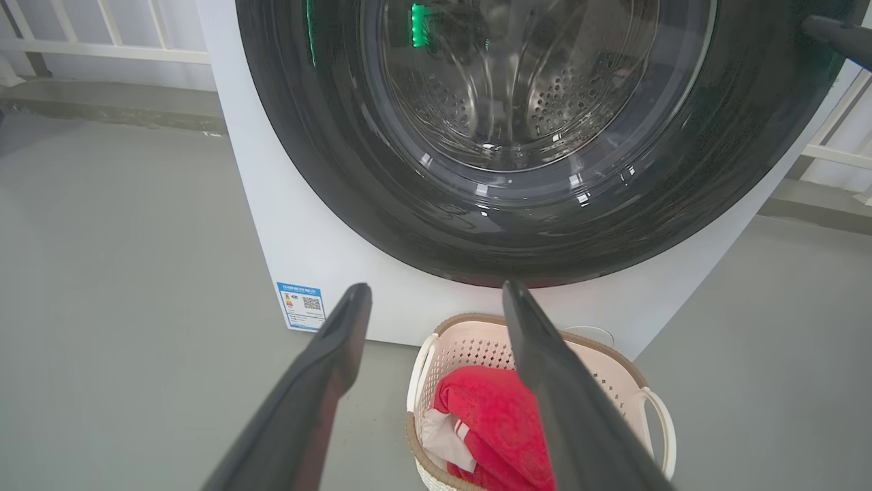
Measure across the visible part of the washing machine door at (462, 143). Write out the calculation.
Real size ≈ 45.5 cm
Edge pixels: (281, 143), (791, 143)
Size in the image = 791 − 281 = 510 px
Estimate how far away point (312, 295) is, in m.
0.515
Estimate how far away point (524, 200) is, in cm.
37.7
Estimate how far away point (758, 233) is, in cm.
103.3
